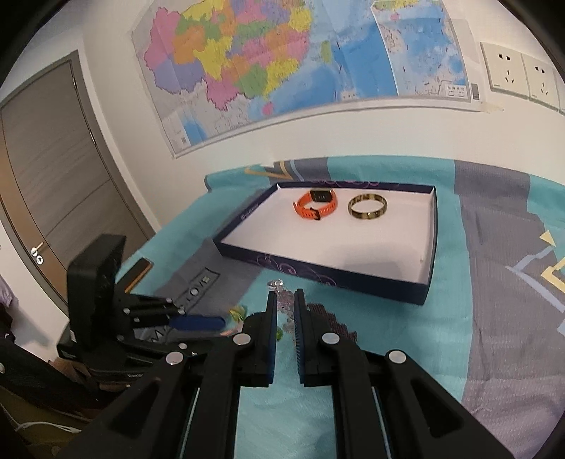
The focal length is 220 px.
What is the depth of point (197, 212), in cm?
53.9
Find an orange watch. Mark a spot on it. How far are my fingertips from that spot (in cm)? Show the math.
Where the fingertips would meet: at (285, 303), depth ≈ 12.9 cm
Orange watch: at (328, 196), depth ≈ 35.0 cm
Ahead = object depth - fingertip depth = 35.0 - 12.9 = 22.1 cm
Right of the fingertips ≈ 7.4 cm
Down from the fingertips ≈ -11.6 cm
Distance = √(ahead² + right² + down²) = √(22.1² + 7.4² + (-11.6)²) = 26.0 cm
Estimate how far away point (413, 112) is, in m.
0.270
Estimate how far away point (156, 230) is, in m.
1.381
